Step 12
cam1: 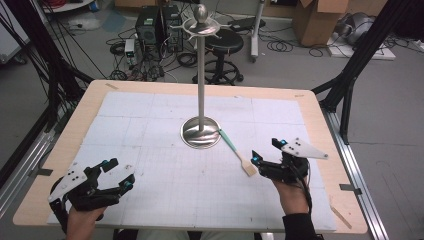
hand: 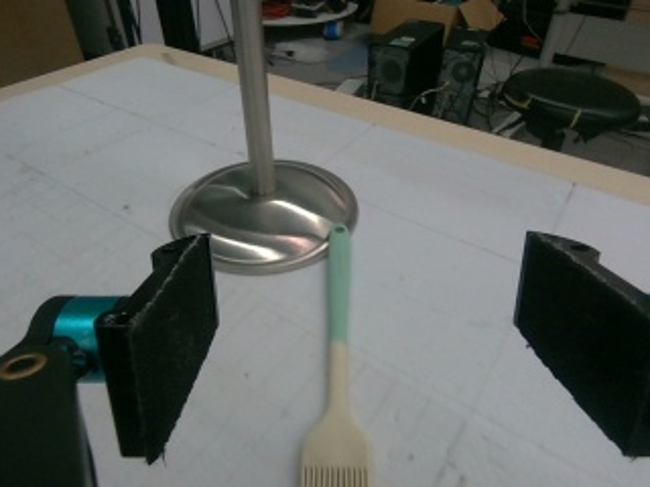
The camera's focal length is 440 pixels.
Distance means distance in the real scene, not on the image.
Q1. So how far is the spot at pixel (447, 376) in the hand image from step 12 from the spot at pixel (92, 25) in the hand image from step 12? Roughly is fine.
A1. around 243cm

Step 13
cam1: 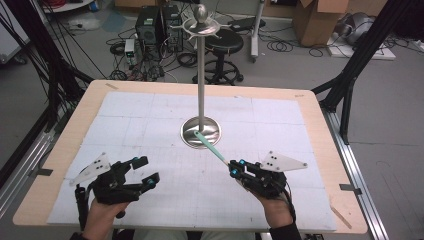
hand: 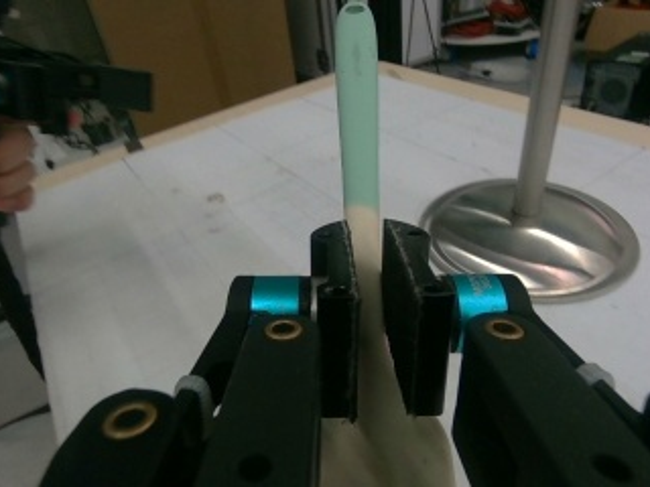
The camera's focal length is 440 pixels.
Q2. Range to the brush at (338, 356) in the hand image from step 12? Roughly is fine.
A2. around 25cm

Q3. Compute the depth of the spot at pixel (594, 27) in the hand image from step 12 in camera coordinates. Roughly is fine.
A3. around 170cm

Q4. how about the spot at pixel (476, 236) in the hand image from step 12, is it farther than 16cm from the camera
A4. yes

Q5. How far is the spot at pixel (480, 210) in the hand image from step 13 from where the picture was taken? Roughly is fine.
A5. around 34cm

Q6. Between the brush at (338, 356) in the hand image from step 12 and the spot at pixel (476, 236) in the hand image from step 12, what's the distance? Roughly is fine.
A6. around 15cm

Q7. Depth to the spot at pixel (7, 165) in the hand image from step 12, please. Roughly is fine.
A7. around 40cm

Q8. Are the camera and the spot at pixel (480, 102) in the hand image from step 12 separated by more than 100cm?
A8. yes

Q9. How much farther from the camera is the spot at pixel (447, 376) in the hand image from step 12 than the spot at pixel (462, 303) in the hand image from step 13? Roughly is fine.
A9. 16cm

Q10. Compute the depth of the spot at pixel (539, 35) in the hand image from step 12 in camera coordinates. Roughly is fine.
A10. around 234cm

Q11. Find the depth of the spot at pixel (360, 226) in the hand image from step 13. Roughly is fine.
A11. around 11cm

